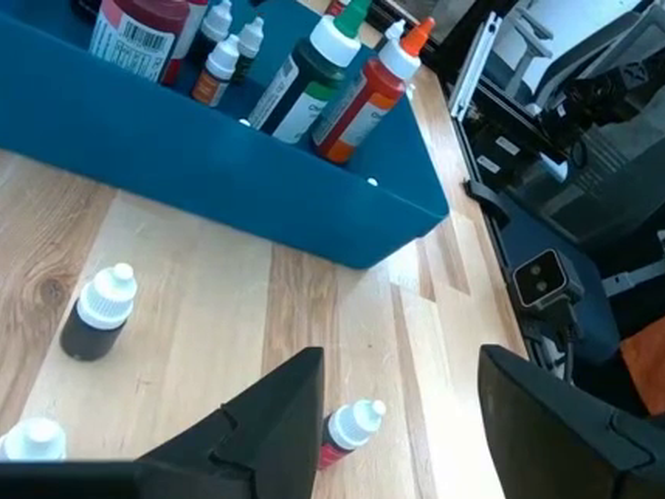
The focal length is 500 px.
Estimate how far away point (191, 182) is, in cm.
25.7
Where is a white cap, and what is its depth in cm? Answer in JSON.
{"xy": [106, 296], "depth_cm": 17.4}
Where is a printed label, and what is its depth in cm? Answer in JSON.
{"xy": [130, 44], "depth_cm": 23.3}
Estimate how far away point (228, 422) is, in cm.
7.1
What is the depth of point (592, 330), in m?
1.47
